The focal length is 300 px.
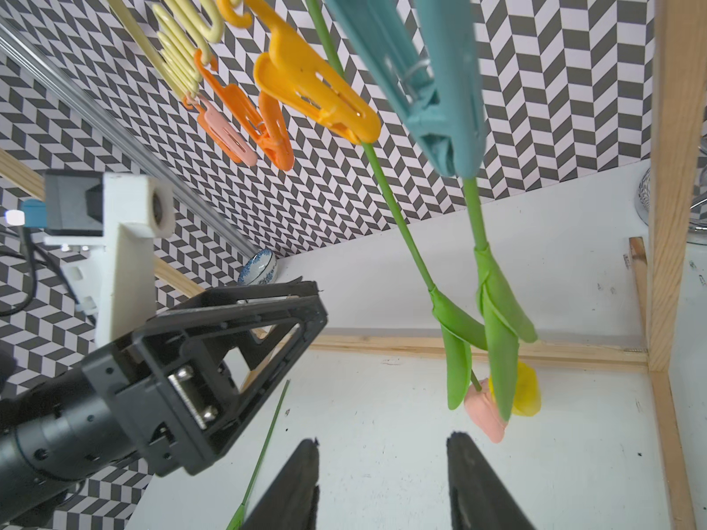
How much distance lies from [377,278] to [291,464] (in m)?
0.472

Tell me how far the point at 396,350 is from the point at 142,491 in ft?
2.024

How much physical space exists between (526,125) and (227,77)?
47.3 centimetres

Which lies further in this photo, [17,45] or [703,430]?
[17,45]

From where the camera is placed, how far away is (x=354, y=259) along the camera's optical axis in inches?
24.55

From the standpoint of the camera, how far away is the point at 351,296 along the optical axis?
55.3 cm

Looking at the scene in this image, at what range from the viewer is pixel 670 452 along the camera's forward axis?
0.695ft

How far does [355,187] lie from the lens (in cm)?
59.4

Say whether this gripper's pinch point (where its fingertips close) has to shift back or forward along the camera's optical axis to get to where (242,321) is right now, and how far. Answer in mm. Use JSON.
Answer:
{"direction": "forward", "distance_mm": 66}

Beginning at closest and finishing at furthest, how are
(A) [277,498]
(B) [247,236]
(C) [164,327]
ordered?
1. (A) [277,498]
2. (C) [164,327]
3. (B) [247,236]

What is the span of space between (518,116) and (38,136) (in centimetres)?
81.8

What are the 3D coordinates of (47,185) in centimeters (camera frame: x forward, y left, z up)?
(15.4, 15.3, 3.7)

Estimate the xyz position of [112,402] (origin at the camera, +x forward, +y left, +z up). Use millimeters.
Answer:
(137, 111, -59)

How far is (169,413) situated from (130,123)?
717 millimetres

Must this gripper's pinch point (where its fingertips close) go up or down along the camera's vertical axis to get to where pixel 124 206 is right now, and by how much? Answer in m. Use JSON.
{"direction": "up", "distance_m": 0.083}

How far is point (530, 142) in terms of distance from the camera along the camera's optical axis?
43.1 cm

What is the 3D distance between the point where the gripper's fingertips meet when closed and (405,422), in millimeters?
297

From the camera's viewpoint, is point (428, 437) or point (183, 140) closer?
point (428, 437)

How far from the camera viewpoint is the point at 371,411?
38.7 centimetres

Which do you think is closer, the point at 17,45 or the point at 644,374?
the point at 644,374

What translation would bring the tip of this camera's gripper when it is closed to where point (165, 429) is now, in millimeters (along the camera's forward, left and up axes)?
(51, 99, -20)

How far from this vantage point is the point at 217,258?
788 millimetres

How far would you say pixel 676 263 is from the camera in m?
0.157

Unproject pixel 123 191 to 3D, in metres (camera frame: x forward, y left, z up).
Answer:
(0.162, 0.122, 0.036)

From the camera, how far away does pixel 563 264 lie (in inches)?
14.33

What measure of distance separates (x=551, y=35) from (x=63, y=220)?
47.5 cm

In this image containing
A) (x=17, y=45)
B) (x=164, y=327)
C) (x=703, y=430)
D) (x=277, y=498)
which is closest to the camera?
(x=277, y=498)
